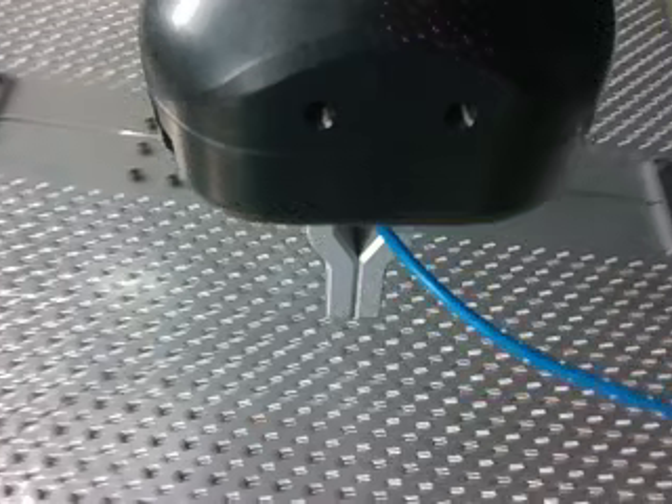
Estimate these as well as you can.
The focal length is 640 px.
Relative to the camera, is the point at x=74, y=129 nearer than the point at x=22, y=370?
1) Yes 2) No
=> 2
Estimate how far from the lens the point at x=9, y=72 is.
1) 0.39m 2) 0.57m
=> 2
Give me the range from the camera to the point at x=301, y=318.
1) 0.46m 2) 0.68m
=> 1
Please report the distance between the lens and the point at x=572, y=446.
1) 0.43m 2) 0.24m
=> 1
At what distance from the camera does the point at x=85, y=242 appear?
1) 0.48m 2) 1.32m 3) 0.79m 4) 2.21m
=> 1
